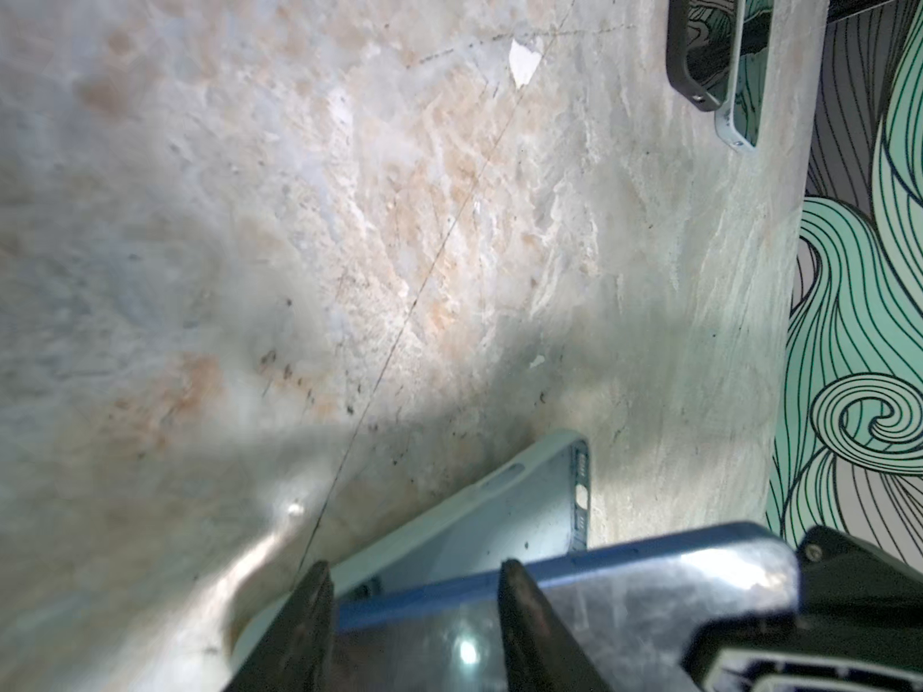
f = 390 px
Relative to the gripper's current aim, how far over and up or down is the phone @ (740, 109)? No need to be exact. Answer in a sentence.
In the wrist camera view, aligning the jaws with the phone @ (740, 109) takes a move of 246 millimetres to the right and 112 millimetres up.

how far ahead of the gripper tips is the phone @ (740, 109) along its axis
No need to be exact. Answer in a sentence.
The approach depth from the fingertips to the phone @ (740, 109) is about 270 millimetres.

